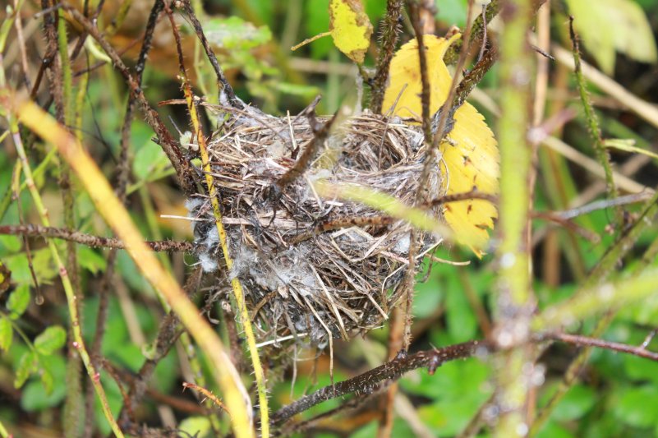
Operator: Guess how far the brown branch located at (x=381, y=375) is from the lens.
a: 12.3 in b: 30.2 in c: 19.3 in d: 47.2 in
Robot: a
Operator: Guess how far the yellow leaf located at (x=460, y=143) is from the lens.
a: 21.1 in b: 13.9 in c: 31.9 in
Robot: b
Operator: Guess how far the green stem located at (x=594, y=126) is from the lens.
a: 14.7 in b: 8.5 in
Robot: a
